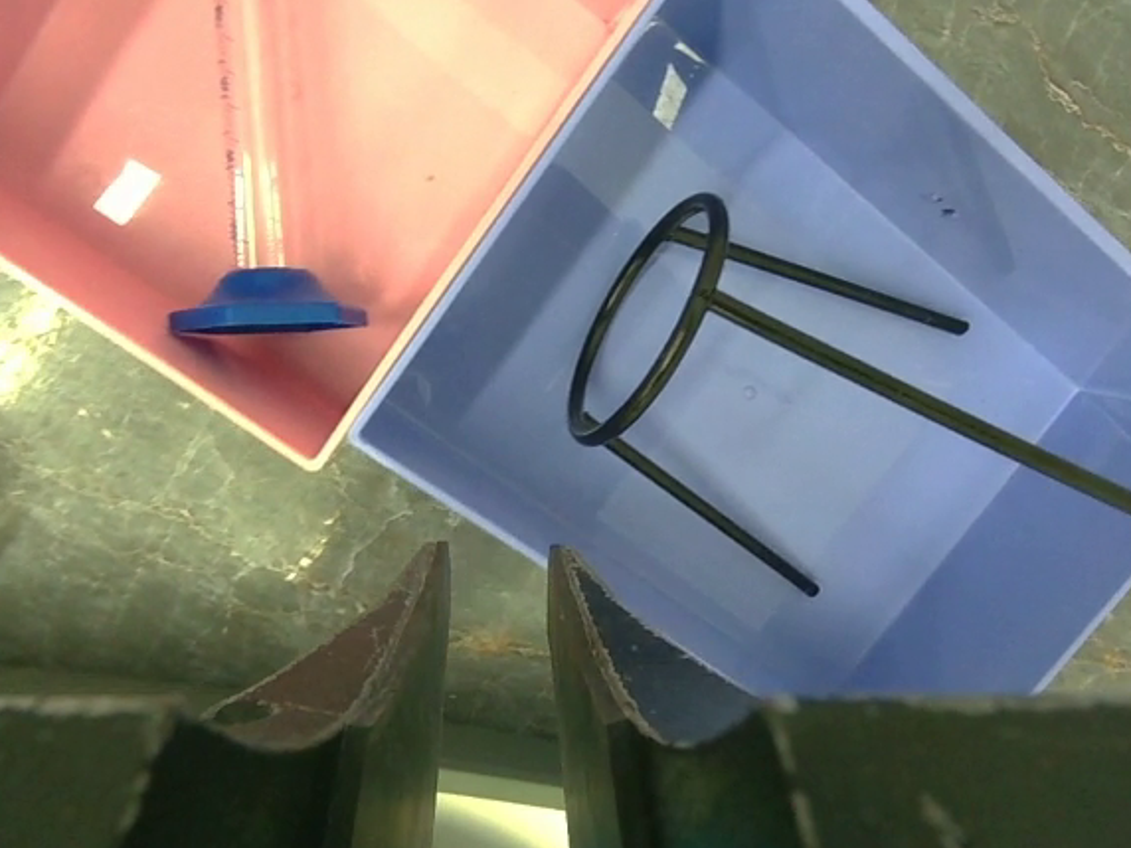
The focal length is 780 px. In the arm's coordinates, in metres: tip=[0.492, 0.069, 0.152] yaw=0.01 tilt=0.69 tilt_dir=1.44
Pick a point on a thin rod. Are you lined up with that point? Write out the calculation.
Thin rod: pixel (730, 307)
Going straight down, the gripper lands at: (464, 461)
Offset right in the image: about 0.065 m
Offset up in the image: about 0.048 m
Image right, in the arm's axes = (cos(yaw), sin(yaw)) = (cos(0.01), sin(0.01)) = (1.000, 0.010)
Image up, in the arm's axes = (-sin(yaw), cos(yaw)) = (-0.010, 1.000)
Move = offset right * image right + offset up * image up = 0.065 * (1.000, 0.010) + 0.048 * (-0.010, 1.000) = (0.065, 0.049) m
Target = tip + move = (0.492, 0.069) + (0.065, 0.049) = (0.557, 0.118) m
Distance to move = sqrt(0.065^2 + 0.049^2) = 0.081 m
Lined up (within 0.02 m)? 0.081 >= 0.02, so no
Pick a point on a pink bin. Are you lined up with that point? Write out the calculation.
Pink bin: pixel (34, 93)
Going straight down, the gripper lands at: (464, 461)
Offset right in the image: about -0.131 m
Offset up in the image: about 0.116 m
Image right, in the arm's axes = (cos(yaw), sin(yaw)) = (cos(0.01), sin(0.01)) = (1.000, 0.010)
Image up, in the arm's axes = (-sin(yaw), cos(yaw)) = (-0.010, 1.000)
Move = offset right * image right + offset up * image up = -0.131 * (1.000, 0.010) + 0.116 * (-0.010, 1.000) = (-0.132, 0.115) m
Target = tip + move = (0.492, 0.069) + (-0.132, 0.115) = (0.360, 0.184) m
Distance to move = sqrt((-0.132)^2 + 0.115^2) = 0.175 m
Lined up (within 0.02 m)? 0.175 >= 0.02, so no
